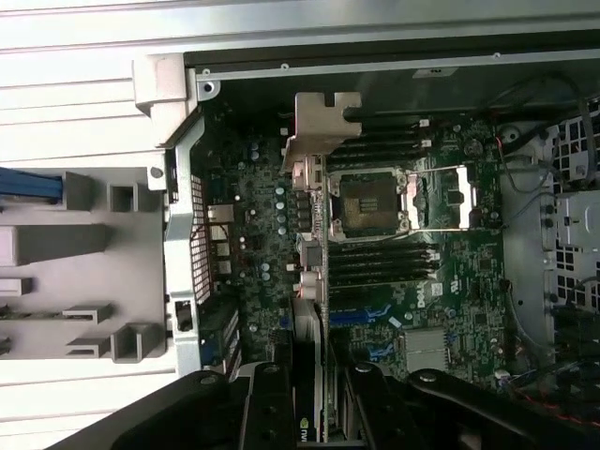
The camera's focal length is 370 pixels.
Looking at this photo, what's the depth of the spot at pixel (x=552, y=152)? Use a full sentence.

From the look of it, the spot at pixel (x=552, y=152) is 37.2 cm from the camera.

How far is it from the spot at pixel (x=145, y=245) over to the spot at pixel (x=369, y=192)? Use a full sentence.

The segment joining the spot at pixel (x=145, y=245) and the spot at pixel (x=369, y=192) has a length of 24.7 cm.

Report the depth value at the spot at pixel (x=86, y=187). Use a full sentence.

The spot at pixel (x=86, y=187) is at a depth of 38.6 cm.

